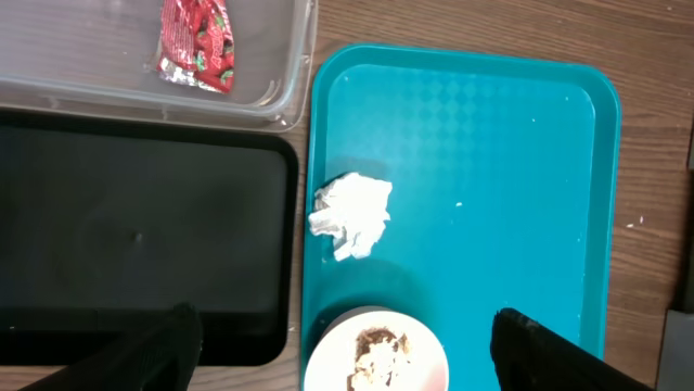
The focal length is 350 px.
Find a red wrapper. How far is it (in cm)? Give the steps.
Pixel: (196, 41)
Edges: (161, 42), (233, 47)
Size in the image = sqrt((233 - 161)^2 + (47 - 42)^2) = 72 px
Physical size: about 5.6 cm
Depth = focal length * physical size / size in the image = 350 * 5.6 / 72 = 27.2 cm
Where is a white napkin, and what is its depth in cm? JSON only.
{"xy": [343, 194], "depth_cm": 28.5}
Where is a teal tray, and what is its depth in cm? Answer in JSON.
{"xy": [485, 130], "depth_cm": 33.9}
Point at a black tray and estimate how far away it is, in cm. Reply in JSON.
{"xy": [148, 206], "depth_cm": 30.4}
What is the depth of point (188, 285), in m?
0.31
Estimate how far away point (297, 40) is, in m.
0.31
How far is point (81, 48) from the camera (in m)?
0.29
